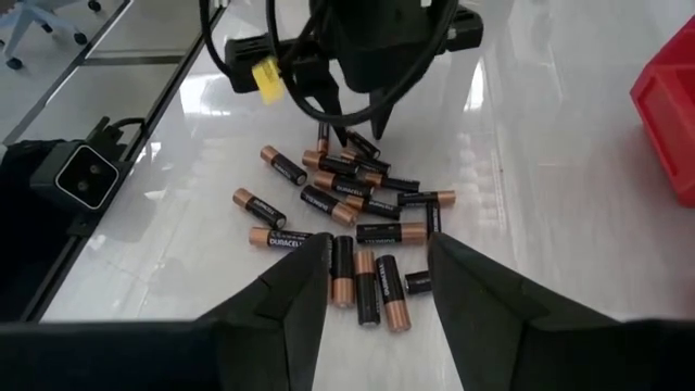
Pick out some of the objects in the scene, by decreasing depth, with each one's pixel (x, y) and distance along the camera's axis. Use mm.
black and copper battery: [313, 160]; 296 mm
black and copper battery: [293, 173]; 290 mm
black and copper battery: [242, 198]; 282 mm
black and copper battery: [327, 180]; 282 mm
black and copper battery: [376, 179]; 280 mm
black and copper battery: [370, 206]; 266 mm
black and copper battery: [341, 213]; 263 mm
black and copper battery: [443, 198]; 262 mm
black and copper battery: [258, 237]; 262 mm
black and copper battery: [432, 209]; 258 mm
black and copper battery: [408, 232]; 247 mm
red plastic bin: [664, 95]; 236 mm
black and copper battery: [343, 292]; 228 mm
black and copper battery: [418, 282]; 227 mm
black and copper battery: [390, 284]; 227 mm
black and copper battery: [368, 308]; 221 mm

